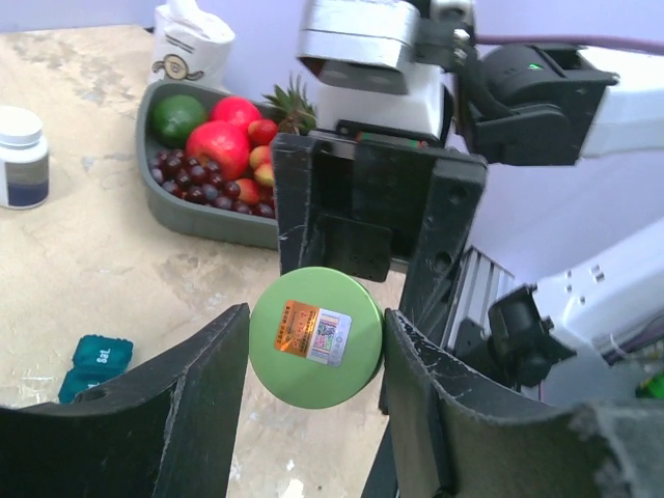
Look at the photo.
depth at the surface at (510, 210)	0.693 meters
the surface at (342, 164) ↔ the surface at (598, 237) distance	0.619 meters
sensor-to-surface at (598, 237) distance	0.657 meters
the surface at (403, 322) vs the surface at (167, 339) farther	The surface at (167, 339)
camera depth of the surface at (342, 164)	0.206 meters
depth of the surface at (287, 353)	0.143 meters
